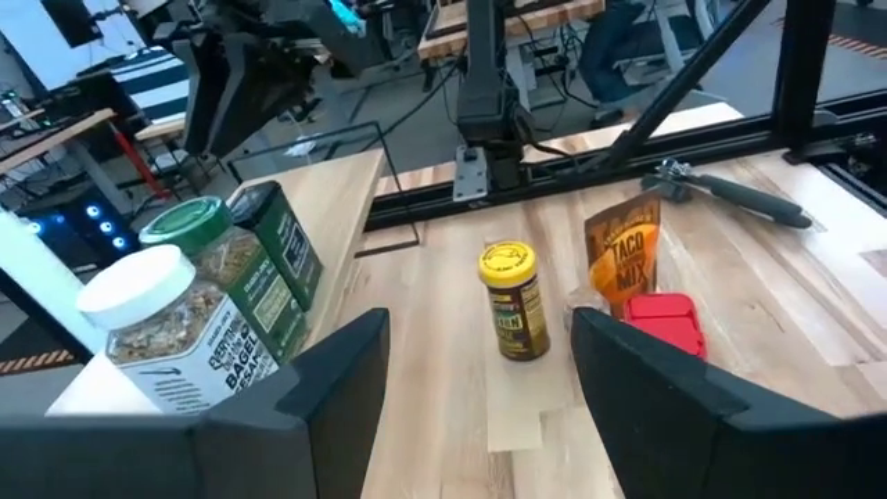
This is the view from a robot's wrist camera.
The depth of the green-capped jar at [223, 248] is 23.8 centimetres.
In reality, the yellow-capped jar at [506, 262] is 4.2 centimetres wide.
The camera sees the yellow-capped jar at [506, 262] at a depth of 36.9 centimetres.
